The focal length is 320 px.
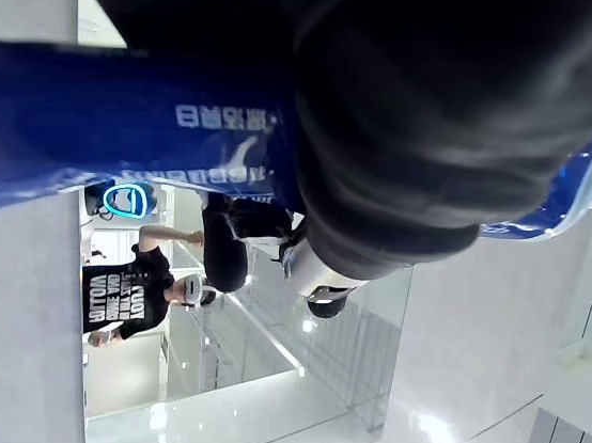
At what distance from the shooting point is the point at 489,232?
0.14 metres

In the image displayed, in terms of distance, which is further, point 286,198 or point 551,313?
point 551,313

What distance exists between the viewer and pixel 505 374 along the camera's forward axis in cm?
102.8

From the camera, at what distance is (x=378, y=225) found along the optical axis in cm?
8.0

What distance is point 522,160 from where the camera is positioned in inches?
2.42

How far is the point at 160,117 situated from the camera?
0.263ft

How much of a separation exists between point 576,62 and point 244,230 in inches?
5.54

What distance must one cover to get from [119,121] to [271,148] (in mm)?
36

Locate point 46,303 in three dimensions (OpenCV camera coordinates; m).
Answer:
(-0.259, 0.087, 0.357)

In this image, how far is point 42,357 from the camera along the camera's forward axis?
0.36 m

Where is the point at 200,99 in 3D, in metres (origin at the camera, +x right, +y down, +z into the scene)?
(-0.023, -0.029, 0.083)

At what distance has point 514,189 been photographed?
0.07 m

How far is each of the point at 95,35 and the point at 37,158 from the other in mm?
379

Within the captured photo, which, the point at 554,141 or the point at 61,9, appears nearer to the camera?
the point at 554,141

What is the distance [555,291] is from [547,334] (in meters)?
0.18

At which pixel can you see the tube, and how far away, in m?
(129,121), 0.078 m

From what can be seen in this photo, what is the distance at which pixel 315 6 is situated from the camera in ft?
0.21

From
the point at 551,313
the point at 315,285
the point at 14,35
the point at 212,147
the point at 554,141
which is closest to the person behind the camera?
the point at 554,141
